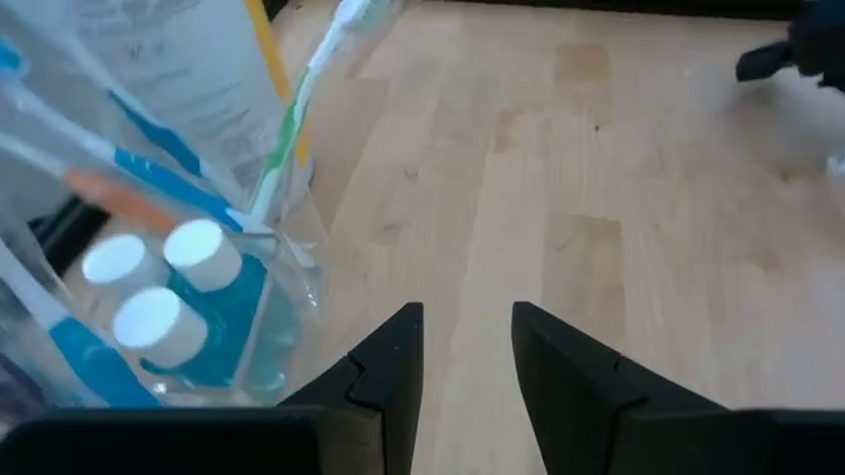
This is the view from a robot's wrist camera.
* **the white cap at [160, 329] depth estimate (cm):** 14.1
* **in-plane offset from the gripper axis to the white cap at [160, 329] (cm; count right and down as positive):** [-9.8, +2.0]
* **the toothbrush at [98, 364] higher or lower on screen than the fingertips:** lower
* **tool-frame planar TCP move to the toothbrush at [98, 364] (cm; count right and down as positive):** [-11.1, +2.5]
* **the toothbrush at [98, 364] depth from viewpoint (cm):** 13.1
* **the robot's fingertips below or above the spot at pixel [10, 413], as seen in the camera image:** above
